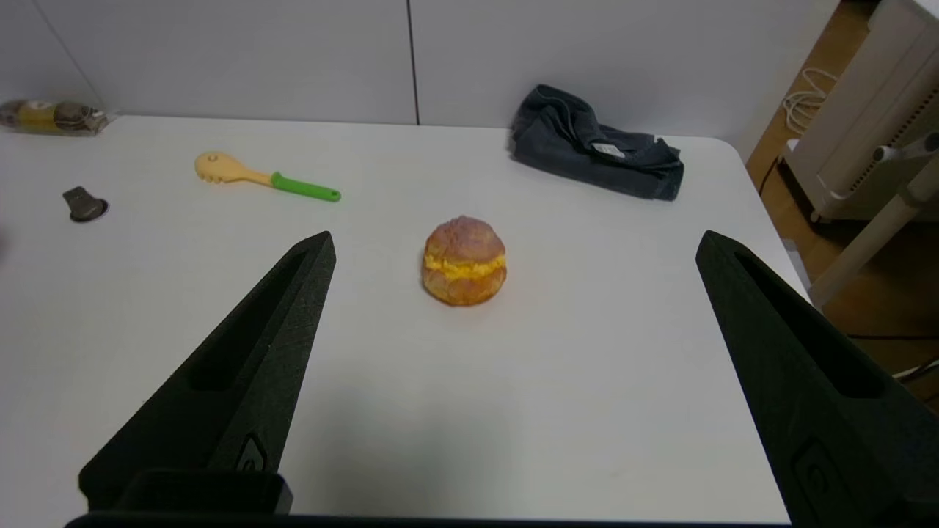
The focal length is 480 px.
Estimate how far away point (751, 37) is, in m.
0.50
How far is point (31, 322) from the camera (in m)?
0.40
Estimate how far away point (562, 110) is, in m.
0.55
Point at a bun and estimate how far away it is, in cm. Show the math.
Location: (464, 250)
Edge pixels: (463, 216), (463, 305)
Size in the image = 305 - 216 = 89 px
True size ≈ 7.6 cm
Distance = focal length · true size / size in the image = 480 · 7.6 / 89 = 41.0 cm
